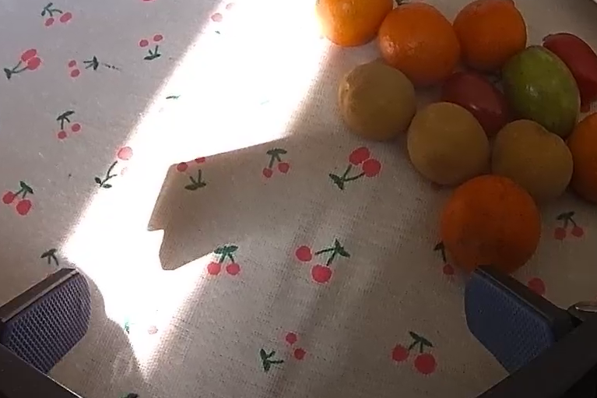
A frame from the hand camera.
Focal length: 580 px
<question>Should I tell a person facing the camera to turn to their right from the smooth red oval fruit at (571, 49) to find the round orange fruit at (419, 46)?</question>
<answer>yes</answer>
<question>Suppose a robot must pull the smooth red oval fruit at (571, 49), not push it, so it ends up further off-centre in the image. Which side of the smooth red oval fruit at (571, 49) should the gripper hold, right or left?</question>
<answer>right</answer>
